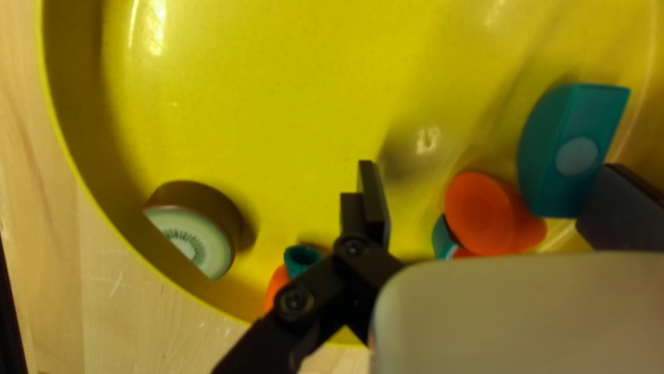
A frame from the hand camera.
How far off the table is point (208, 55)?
0.000 metres
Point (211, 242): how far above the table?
0.024 metres
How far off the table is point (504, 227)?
0.030 metres
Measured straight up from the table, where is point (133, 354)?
0.000 metres
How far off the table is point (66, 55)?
0.018 metres
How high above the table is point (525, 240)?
0.030 metres
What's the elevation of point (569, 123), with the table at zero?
0.026 metres
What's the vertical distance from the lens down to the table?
0.151 metres
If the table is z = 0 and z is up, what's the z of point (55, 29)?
0.021 metres
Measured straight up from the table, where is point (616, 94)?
0.024 metres
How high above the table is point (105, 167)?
0.016 metres
